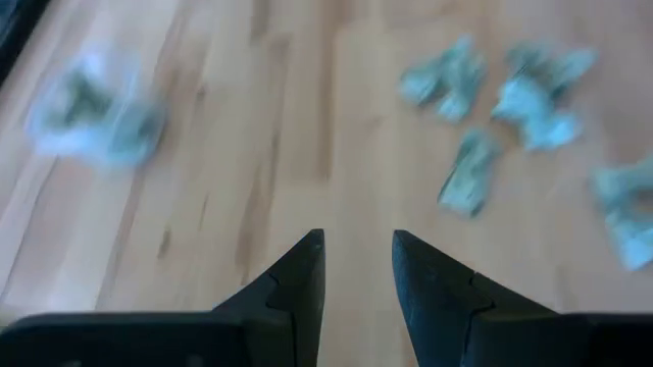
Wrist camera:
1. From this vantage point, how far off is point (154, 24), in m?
Estimated at 0.368m.
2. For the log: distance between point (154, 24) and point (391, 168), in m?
I get 0.323m.
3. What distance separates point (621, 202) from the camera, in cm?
Maybe 18.2cm.
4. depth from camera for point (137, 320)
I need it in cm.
Its depth is about 3.5cm.
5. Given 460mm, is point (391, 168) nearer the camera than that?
yes
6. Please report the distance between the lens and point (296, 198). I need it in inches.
Estimated at 9.4in.
